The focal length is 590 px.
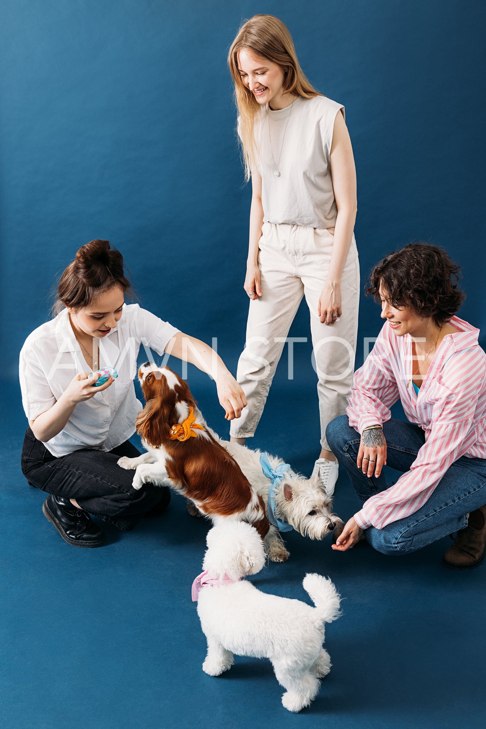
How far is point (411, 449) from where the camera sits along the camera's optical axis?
7.35 feet

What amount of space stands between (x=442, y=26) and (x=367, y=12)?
0.42 meters

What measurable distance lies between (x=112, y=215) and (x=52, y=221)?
0.37 m

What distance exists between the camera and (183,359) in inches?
92.2

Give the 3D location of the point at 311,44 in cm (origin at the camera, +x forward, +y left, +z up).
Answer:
(319, -37, 172)

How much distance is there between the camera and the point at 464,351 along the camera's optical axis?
1903 millimetres

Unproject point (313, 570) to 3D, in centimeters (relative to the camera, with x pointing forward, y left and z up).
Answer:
(220, -26, -76)

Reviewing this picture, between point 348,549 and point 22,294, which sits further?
point 22,294

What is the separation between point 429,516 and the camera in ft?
6.44

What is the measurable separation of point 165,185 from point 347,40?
126cm

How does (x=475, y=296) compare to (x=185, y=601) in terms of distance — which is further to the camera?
(x=475, y=296)

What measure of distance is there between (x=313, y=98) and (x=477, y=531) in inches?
69.3

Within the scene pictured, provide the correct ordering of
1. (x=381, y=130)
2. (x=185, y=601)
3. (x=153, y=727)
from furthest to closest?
(x=381, y=130), (x=185, y=601), (x=153, y=727)

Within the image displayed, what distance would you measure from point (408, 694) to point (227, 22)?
315 cm

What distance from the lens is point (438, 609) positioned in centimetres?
201

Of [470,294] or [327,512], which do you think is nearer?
[327,512]

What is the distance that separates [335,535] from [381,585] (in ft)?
0.79

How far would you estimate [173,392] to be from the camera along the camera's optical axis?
192cm

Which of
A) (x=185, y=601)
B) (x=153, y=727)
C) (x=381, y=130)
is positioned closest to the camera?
(x=153, y=727)

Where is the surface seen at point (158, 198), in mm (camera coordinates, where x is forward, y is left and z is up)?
(3492, 498, 975)

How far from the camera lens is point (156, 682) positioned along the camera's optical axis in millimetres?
1766

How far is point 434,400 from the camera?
6.43 ft

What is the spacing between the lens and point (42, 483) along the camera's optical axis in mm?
2301
